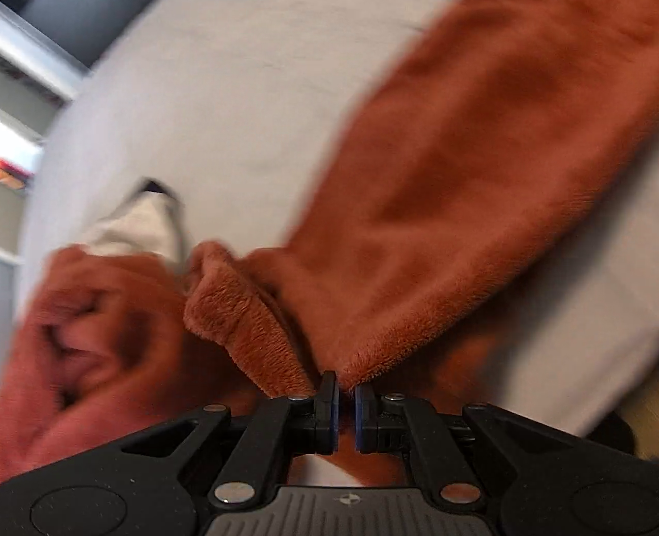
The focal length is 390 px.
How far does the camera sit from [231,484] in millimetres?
61

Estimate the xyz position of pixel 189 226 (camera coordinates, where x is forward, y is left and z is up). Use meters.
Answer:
(0.435, 0.166, 0.050)

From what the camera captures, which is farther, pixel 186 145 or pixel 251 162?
pixel 186 145

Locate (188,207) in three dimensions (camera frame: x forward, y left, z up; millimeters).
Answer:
(452, 175, 77)

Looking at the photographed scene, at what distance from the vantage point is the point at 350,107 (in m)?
0.385

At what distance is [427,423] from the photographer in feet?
0.283

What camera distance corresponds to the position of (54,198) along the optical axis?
0.837 m

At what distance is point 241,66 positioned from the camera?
0.547 m

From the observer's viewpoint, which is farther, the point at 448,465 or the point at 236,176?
the point at 236,176

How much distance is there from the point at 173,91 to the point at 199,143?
25.1 cm

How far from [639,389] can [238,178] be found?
42.7 cm

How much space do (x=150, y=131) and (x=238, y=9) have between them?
0.345 meters

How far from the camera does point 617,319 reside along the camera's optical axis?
0.637 feet

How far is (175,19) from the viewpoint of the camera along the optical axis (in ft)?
3.022

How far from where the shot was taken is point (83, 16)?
1580 millimetres

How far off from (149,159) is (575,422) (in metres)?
0.656

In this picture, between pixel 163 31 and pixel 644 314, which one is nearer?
pixel 644 314
